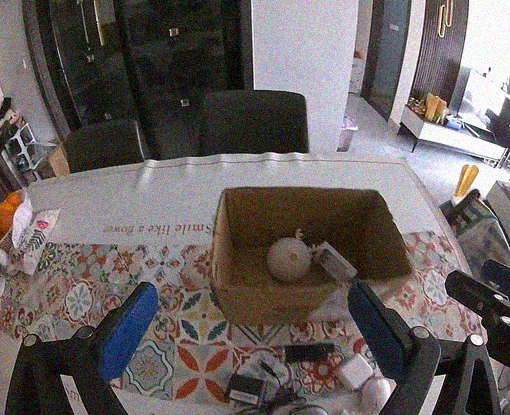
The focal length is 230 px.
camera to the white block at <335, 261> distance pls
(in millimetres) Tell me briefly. 343 mm, roughly.
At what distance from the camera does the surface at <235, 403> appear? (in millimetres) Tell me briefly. Somewhere near 243 mm.
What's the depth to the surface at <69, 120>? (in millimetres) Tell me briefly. Maybe 1325 mm.
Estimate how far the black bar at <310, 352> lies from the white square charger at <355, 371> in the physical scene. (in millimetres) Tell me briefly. Approximately 76 mm.
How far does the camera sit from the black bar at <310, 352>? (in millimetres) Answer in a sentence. I'd estimate 278 mm.
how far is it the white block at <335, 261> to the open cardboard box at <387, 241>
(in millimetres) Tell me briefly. Best guess: 93 mm.
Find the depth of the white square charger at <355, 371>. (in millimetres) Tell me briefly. Approximately 246 mm.
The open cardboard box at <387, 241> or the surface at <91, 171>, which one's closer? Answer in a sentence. The open cardboard box at <387, 241> is the nearer one.
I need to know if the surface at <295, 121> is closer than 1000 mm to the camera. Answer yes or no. yes
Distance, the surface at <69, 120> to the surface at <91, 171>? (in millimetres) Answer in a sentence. They're about 1307 mm apart.
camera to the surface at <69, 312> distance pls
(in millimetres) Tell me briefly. 320 mm, roughly.
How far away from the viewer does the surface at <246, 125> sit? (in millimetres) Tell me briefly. Somewhere near 750 mm.
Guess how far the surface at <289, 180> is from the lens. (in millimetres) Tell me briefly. Approximately 561 mm.
